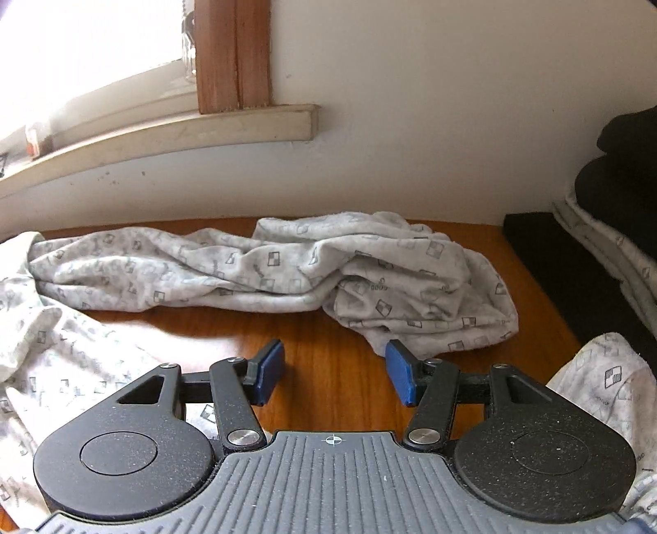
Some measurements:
Question: closest to cam between the point at column 178, row 337 and the point at column 390, row 122? Reply in plain English.
Answer: The point at column 178, row 337 is nearer.

Question: Checking: how far is the point at column 178, row 337 from the point at column 390, row 122? Roughly is fine. Reply in plain English.
Answer: Around 250 millimeters, point to point.

Question: So how far away from us is the point at column 330, row 173 in this picture? Roughly is fine. Reply in plain English.
Answer: I'd say 293 millimeters.

Question: For the point at column 323, row 231 and the point at column 70, row 184, whose distance to the camera is larger? Reply in plain English.
Answer: It's the point at column 70, row 184.

